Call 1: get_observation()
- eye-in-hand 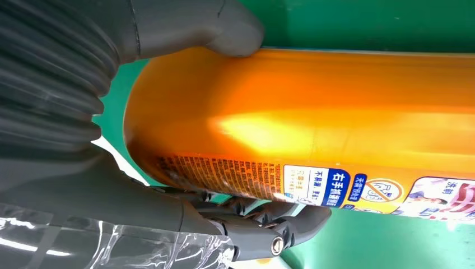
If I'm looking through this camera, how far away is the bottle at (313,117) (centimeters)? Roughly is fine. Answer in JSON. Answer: {"value_cm": 10}
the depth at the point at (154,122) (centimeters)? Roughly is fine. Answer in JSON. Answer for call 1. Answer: {"value_cm": 12}
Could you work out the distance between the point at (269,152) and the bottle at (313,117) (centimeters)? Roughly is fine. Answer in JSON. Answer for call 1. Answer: {"value_cm": 2}
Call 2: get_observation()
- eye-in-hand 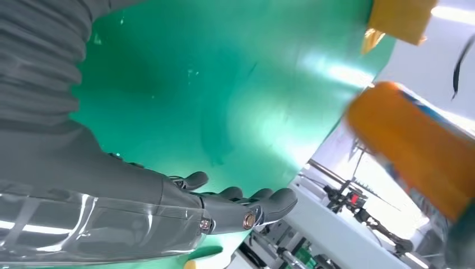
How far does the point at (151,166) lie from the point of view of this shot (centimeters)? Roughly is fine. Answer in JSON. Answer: {"value_cm": 34}
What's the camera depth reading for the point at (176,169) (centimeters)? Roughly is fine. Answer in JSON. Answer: {"value_cm": 39}
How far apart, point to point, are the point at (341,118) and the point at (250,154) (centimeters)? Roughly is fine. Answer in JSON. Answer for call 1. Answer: {"value_cm": 4}
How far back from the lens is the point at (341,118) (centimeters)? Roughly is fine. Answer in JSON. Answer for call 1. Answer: {"value_cm": 10}
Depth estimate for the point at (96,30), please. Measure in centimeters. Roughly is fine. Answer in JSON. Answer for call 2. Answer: {"value_cm": 21}
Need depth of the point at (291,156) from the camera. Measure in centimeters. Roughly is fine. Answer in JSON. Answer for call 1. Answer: {"value_cm": 10}
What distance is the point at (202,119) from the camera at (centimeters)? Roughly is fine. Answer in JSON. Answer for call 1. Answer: {"value_cm": 11}
